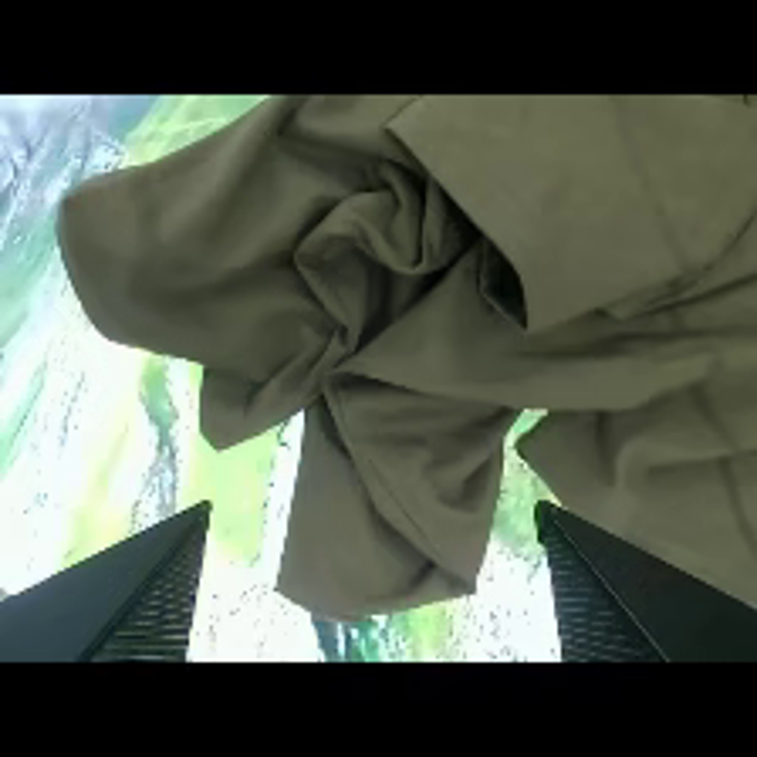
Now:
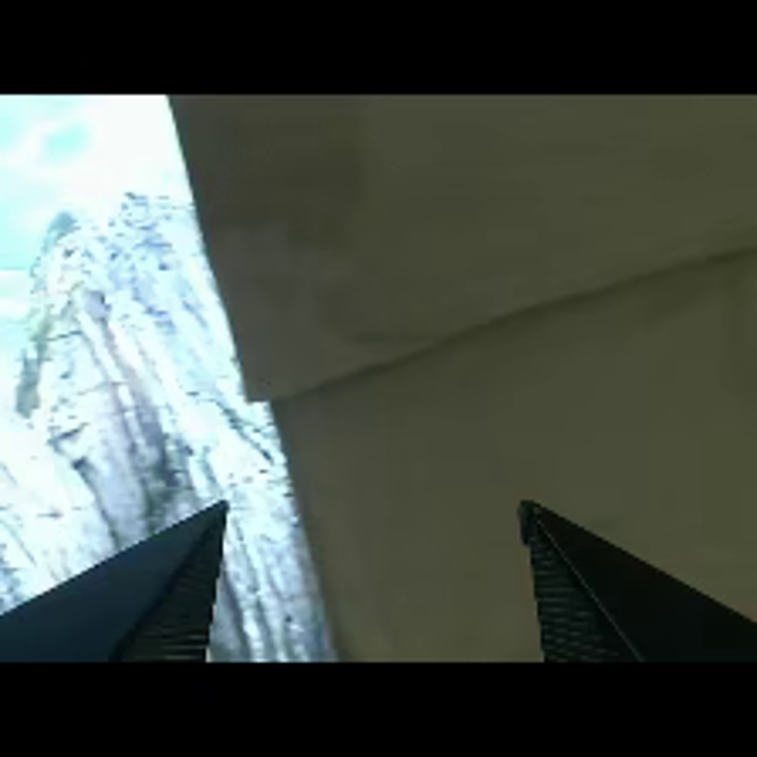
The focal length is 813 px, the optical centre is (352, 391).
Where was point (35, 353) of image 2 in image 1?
out of view
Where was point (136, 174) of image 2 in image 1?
out of view
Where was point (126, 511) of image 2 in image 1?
out of view
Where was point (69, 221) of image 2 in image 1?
out of view
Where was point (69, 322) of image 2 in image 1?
out of view
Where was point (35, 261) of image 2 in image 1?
out of view
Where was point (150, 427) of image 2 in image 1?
out of view
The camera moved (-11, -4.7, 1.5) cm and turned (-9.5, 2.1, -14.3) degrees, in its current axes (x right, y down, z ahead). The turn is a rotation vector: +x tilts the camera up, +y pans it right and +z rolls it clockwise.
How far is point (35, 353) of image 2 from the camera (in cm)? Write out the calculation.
Match in image 1: out of view, so can't triangulate
Depth by eye ≈ 35.1 cm
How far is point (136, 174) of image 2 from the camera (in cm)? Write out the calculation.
Match in image 1: out of view, so can't triangulate
Depth by eye ≈ 35.3 cm
